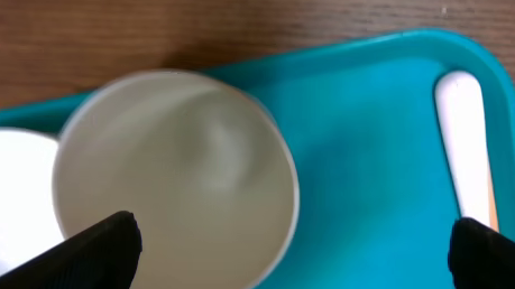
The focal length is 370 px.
In the pointing direction, the distance still to close between the jaws and the teal serving tray at (346, 95) is ten centimetres.
I need to move sideways to line up with the teal serving tray at (346, 95), and the move is three centimetres to the right.
